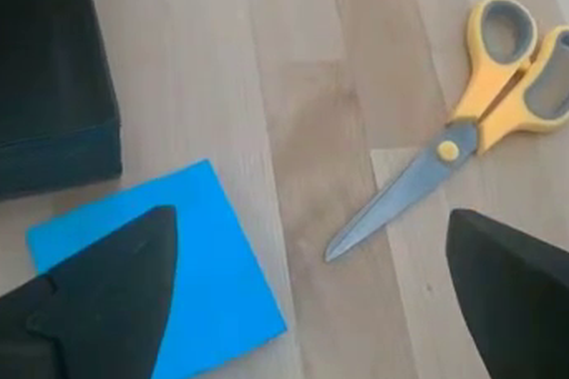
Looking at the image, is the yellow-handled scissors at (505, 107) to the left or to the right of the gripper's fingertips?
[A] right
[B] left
A
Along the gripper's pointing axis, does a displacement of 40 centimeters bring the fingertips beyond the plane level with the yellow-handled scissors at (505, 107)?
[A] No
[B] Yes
B
